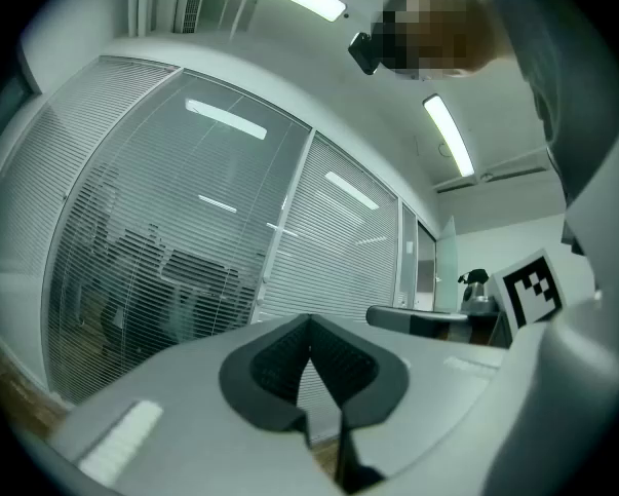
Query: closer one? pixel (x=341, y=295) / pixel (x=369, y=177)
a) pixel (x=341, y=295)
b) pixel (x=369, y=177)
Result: a) pixel (x=341, y=295)
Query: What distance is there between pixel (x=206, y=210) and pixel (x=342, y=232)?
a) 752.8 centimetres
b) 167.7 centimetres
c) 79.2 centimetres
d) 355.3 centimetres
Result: c) 79.2 centimetres
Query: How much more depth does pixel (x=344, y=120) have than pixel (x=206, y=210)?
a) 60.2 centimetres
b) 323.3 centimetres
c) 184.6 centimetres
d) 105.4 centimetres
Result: a) 60.2 centimetres
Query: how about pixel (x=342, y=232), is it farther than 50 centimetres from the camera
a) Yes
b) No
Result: a) Yes
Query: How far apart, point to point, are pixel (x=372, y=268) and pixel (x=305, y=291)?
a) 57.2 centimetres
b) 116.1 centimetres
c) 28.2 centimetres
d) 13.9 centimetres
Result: a) 57.2 centimetres
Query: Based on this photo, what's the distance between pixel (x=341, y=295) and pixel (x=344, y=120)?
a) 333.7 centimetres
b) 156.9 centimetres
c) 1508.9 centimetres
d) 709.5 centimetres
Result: b) 156.9 centimetres
